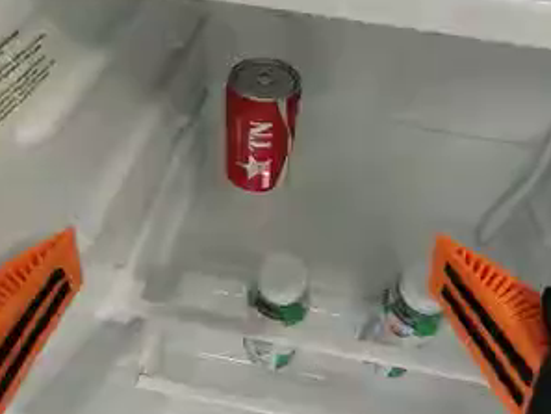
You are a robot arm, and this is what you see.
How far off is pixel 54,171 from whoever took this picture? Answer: 21.7 centimeters
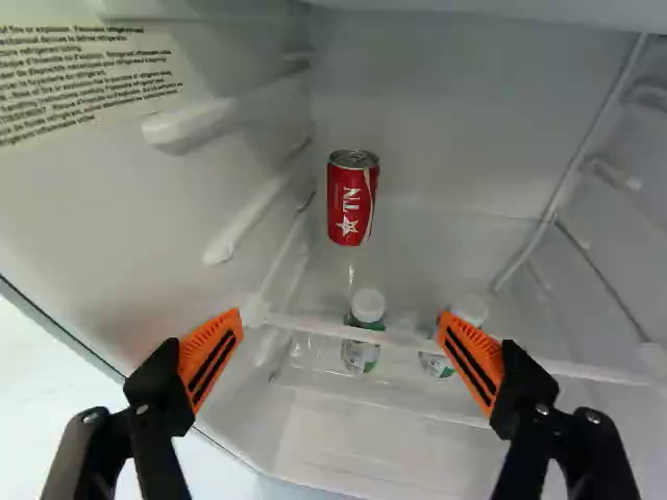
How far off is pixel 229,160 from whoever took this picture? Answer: 18.9 centimeters
